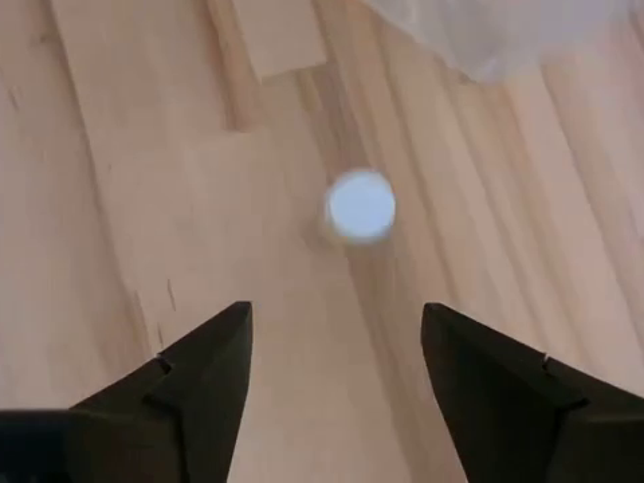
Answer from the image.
Work out how far the white cap at (358,205) is from the camera's viewpoint.
[a] 172 millimetres
[b] 282 millimetres
Answer: a
How far away from the viewer does point (573,294) sit?
[a] 244 millimetres
[b] 151 millimetres
Answer: a
Work out whether point (624,73) or point (19,184) is the more distant one.
[a] point (624,73)
[b] point (19,184)
Answer: a
